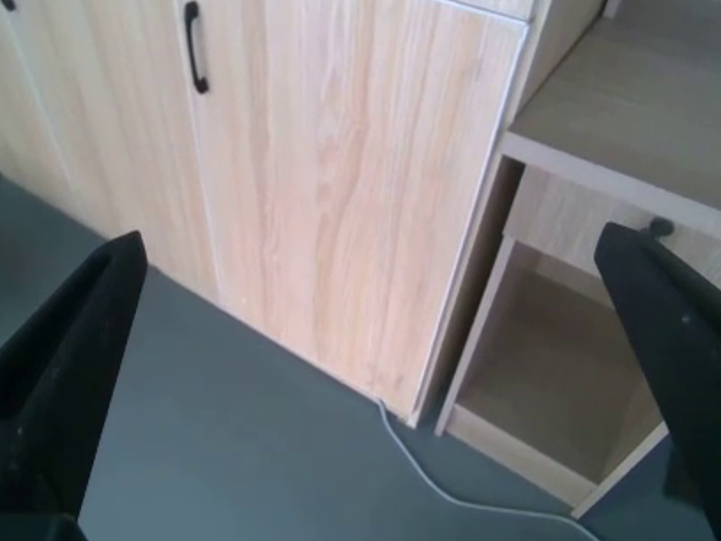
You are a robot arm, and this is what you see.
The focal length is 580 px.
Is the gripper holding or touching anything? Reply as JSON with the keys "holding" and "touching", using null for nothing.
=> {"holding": null, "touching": null}
How far into the scene is the grey floor at (x=244, y=439), counting from the camera? No need to be exact.
=> 1.02 m.
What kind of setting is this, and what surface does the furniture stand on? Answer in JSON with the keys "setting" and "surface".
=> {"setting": "indoor room with wooden furniture", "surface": "plain grey floor"}
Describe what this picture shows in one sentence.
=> Two black gripper fingers frame a view of light wood cabinets with dark handles, a small wooden unit with a drawer and an open compartment, and a pale cable on the floor.
Report the depth value at the cabinet door at (x=333, y=154). No need to be exact.
=> 0.71 m.
